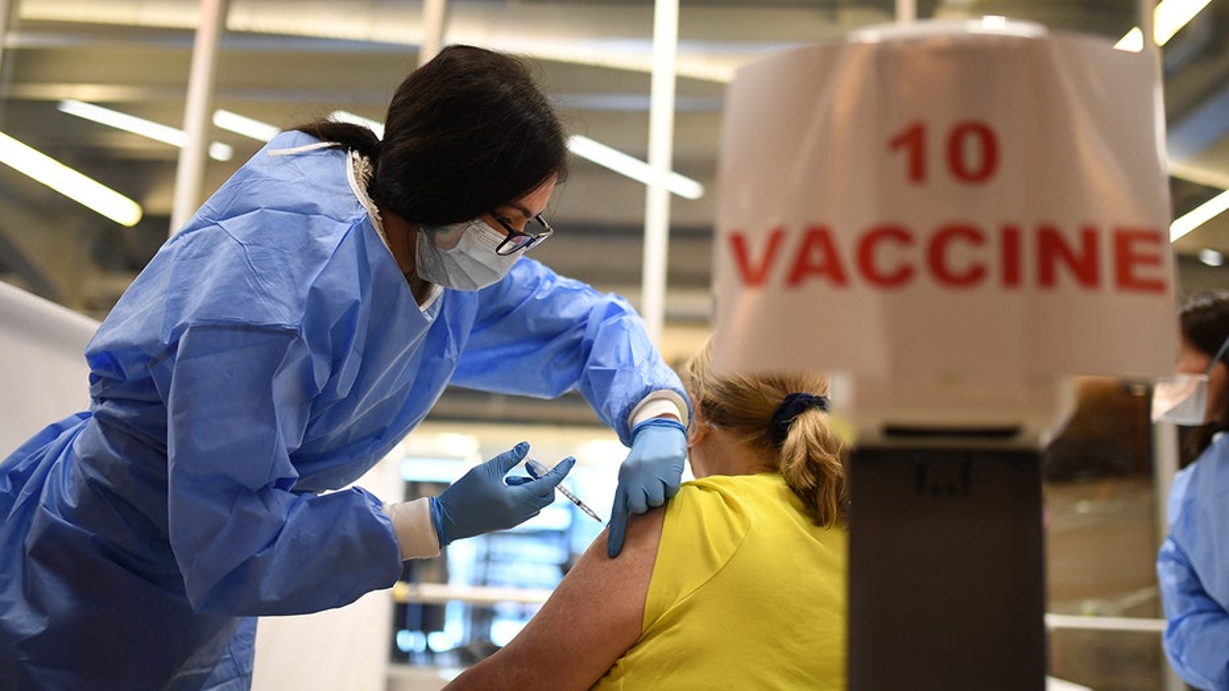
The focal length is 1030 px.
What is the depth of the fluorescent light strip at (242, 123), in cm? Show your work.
Endpoints: (212, 115), (275, 136)
Physical size: about 30.1 cm
Apparent size = sqrt((275 - 212)^2 + (136 - 115)^2) = 66 px
Distance from the camera = focal length * physical size / apparent size = 1030 * 30.1 / 66 = 469.7 cm
